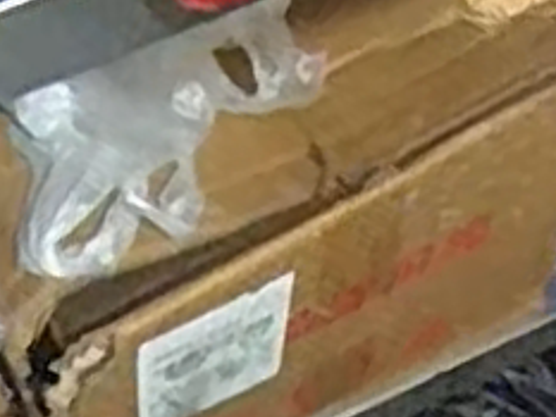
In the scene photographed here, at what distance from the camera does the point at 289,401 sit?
789 millimetres

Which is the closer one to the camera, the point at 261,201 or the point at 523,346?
the point at 261,201

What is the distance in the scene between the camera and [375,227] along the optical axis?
673mm

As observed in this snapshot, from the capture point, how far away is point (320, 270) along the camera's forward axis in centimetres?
67.3

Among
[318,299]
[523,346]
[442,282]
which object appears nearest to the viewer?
[318,299]

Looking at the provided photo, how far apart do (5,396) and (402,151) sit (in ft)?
0.748

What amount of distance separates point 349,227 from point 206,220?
6.4 centimetres

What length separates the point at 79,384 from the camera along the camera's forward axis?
0.613 metres

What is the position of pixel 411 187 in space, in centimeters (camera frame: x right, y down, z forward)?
(6.0, -0.9, 66.4)

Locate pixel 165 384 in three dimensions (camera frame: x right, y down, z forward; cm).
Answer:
(-5.3, 8.3, 68.7)

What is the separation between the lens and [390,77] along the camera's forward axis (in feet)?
2.343

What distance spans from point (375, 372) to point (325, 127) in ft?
0.600

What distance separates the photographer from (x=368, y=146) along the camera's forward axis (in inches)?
27.27

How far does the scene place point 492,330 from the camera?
85.8 cm

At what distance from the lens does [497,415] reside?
37.83 inches

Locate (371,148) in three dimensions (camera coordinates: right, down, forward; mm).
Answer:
(43, -28, 692)

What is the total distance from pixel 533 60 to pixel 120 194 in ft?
0.671

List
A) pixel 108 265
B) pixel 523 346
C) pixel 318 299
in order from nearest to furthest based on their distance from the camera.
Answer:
pixel 108 265, pixel 318 299, pixel 523 346

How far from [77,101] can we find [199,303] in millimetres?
107

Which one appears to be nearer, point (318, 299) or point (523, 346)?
point (318, 299)

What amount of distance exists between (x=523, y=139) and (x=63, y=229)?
0.221 m

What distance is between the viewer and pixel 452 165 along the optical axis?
0.672 meters

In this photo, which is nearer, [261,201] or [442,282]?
[261,201]
